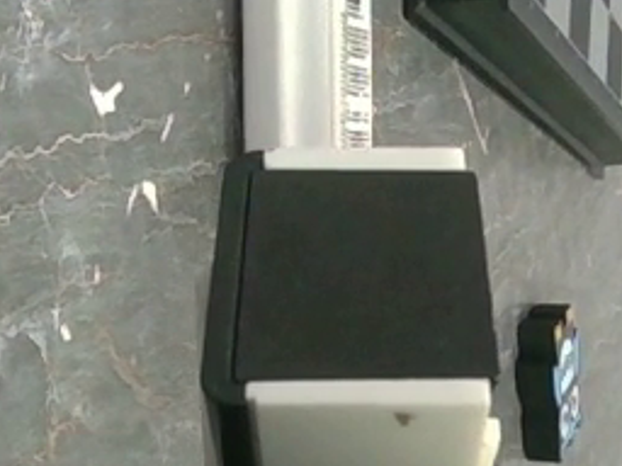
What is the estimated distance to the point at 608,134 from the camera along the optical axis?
1.765 feet

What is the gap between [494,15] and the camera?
1.237ft

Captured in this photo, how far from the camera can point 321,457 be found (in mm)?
87

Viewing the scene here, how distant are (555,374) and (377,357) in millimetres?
423

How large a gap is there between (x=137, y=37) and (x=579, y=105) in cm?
29.0

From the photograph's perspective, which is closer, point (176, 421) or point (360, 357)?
point (360, 357)

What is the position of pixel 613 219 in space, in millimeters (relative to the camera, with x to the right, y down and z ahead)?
(202, -8, 691)

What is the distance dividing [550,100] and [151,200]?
284mm

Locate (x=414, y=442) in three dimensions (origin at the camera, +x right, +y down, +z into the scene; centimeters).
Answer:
(0.9, 1.7, 8.6)

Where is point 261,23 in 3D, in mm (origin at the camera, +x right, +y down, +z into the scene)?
(-12, -53, 275)

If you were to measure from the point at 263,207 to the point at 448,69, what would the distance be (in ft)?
1.09

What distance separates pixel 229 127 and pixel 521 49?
0.18 metres

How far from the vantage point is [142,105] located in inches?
9.66

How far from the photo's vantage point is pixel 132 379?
23.9 centimetres

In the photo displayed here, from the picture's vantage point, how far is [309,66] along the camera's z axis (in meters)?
0.28

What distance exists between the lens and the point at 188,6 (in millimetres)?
262

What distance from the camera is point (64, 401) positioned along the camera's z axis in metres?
0.22

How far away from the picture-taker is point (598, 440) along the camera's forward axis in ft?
2.16

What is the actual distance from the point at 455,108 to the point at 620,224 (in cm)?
32.9
